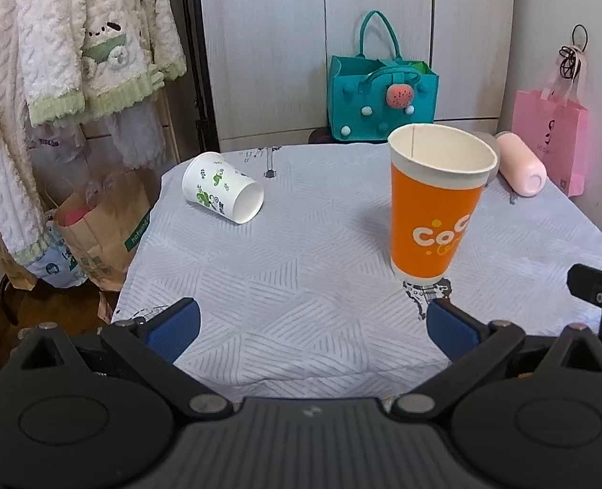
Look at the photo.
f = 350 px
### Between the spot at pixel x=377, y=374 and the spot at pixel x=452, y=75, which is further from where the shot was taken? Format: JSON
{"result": "spot at pixel x=452, y=75"}

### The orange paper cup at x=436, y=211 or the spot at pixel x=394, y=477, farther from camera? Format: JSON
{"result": "orange paper cup at x=436, y=211"}

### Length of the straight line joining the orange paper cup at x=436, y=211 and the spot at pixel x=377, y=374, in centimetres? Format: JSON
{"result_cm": 13.5}

